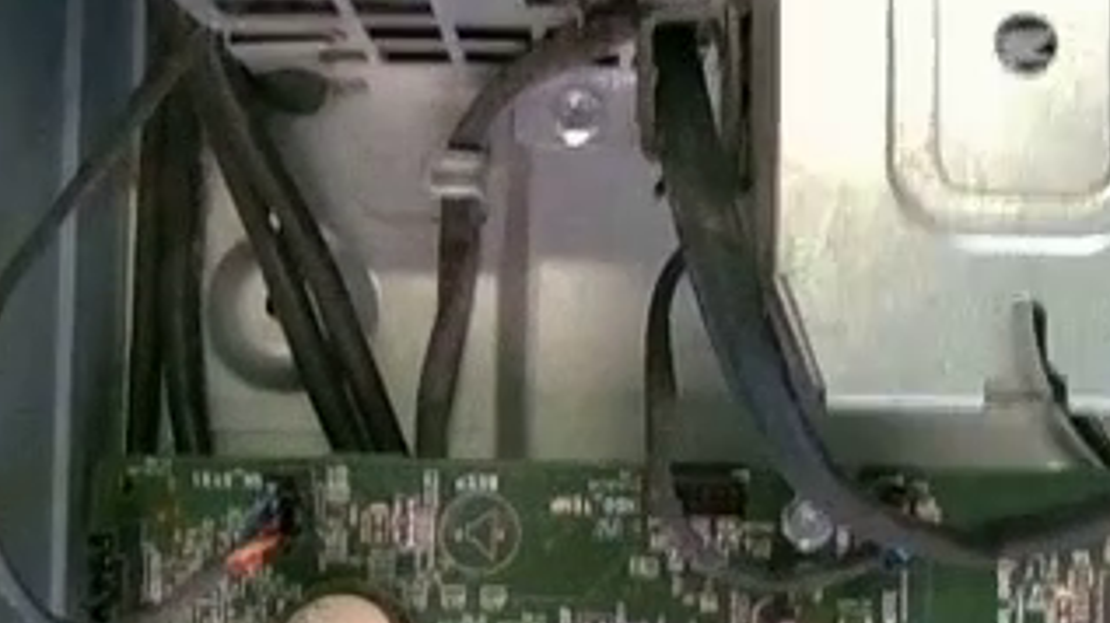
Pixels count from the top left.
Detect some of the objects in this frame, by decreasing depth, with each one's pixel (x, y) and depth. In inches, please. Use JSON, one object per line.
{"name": "metal screw", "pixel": [579, 110], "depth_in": 9.0}
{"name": "black cable", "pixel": [222, 124], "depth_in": 8.7}
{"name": "black cable", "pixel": [229, 99], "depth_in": 8.7}
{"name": "metal screw", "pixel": [807, 526], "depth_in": 8.4}
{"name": "black cable", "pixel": [663, 505], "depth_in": 8.3}
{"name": "metal screw", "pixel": [1024, 43], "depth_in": 5.4}

